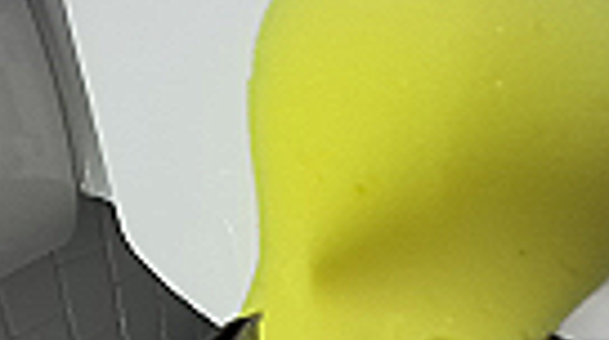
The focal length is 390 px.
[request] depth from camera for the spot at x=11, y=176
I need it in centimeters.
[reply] 37.1 cm
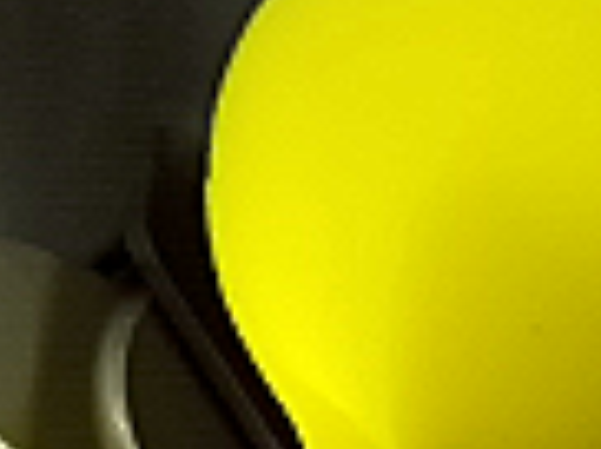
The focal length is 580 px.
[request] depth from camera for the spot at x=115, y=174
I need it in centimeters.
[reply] 29.8 cm
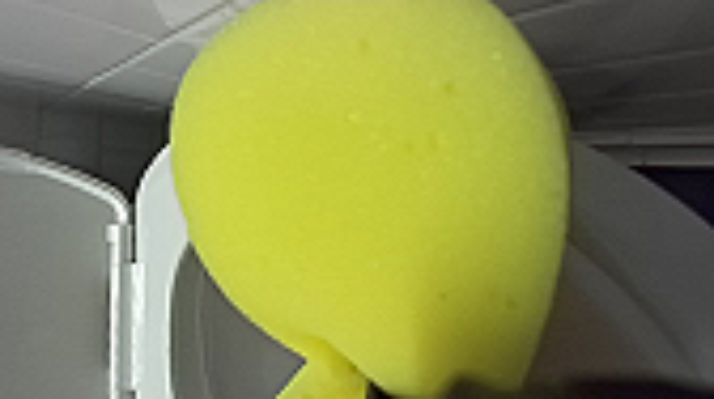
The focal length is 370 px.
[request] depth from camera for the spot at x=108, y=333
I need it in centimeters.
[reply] 38.7 cm
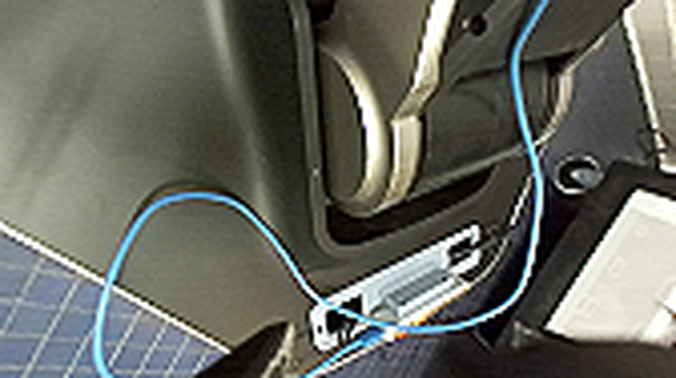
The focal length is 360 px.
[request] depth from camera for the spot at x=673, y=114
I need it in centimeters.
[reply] 133.7 cm
